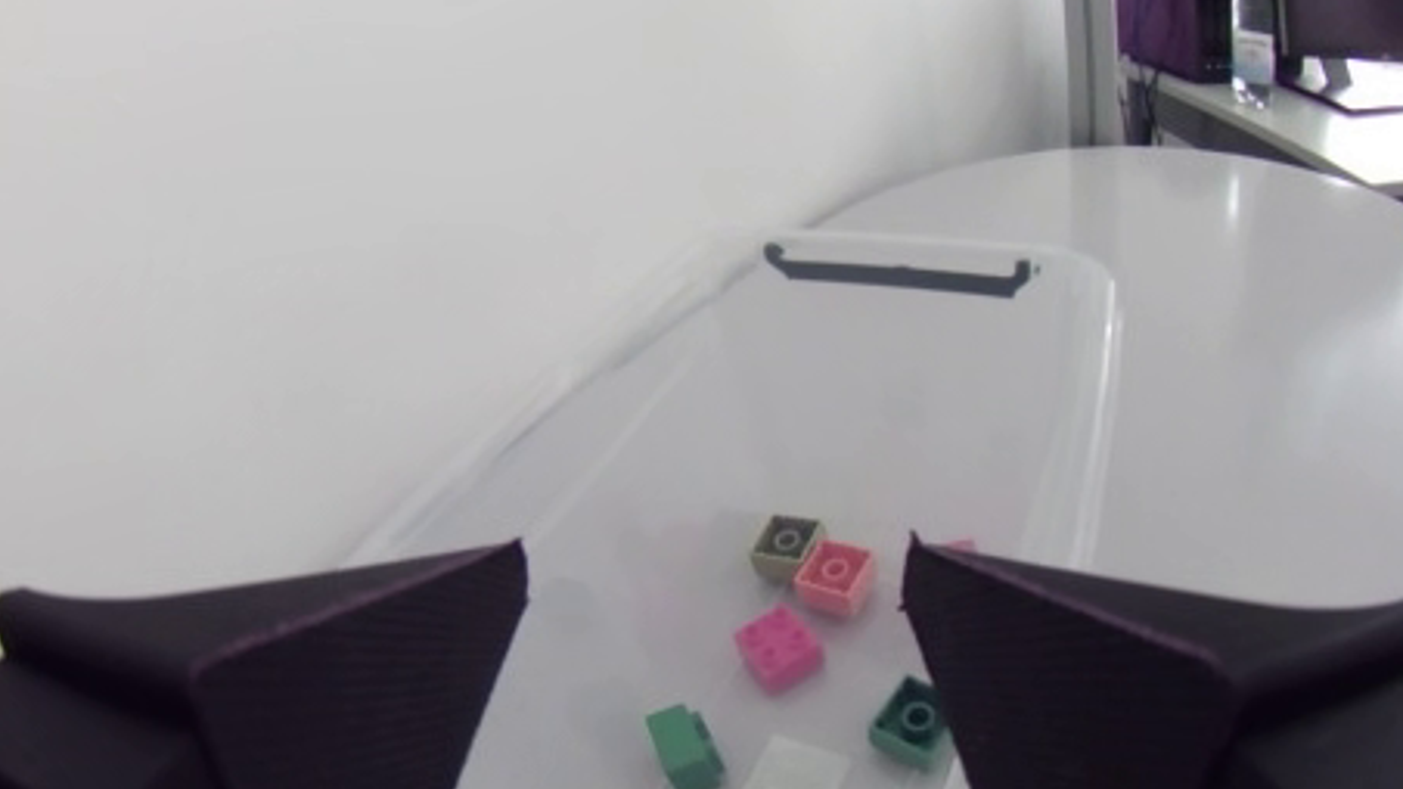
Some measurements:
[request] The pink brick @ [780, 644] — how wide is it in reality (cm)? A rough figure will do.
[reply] 4
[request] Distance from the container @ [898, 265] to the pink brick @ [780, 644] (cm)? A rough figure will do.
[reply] 18
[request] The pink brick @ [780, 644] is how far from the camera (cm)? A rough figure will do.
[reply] 31
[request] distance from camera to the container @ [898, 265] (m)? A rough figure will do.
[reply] 0.29
